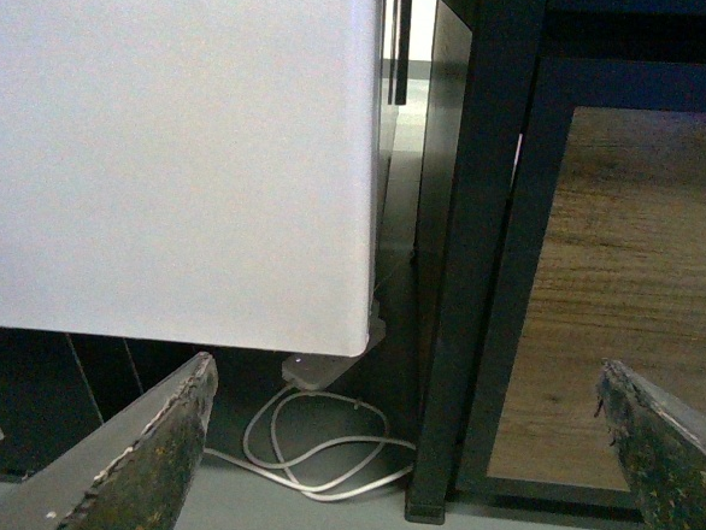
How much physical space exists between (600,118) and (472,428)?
349mm

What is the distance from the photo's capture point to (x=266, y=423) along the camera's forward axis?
781 millimetres

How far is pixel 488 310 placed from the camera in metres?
0.438

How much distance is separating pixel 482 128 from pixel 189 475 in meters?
0.318

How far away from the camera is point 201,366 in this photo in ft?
0.303

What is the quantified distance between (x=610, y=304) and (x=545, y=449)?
216 mm

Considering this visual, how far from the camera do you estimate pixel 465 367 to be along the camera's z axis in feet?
1.575

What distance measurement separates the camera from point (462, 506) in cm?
68.0

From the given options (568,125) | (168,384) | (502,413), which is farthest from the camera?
(502,413)

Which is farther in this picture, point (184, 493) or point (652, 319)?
point (652, 319)

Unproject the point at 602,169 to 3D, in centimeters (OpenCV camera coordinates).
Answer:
(18.9, -7.2, 35.7)

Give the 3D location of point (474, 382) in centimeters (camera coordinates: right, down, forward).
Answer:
(12.6, 12.2, 49.5)

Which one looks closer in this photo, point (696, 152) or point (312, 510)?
point (696, 152)

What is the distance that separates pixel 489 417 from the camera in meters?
0.519

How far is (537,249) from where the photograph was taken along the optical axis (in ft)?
1.302

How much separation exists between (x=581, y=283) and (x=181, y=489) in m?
0.400

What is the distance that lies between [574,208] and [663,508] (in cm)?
33.4

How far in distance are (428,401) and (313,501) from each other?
11.82 inches

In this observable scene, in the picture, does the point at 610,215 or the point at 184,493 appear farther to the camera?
the point at 610,215

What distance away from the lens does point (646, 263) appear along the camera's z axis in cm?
39.4

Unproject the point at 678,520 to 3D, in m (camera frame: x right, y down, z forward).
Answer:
(0.053, 0.041, 0.075)

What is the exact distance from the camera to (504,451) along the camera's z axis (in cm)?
55.2

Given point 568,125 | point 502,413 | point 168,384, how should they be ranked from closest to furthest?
point 168,384 < point 568,125 < point 502,413
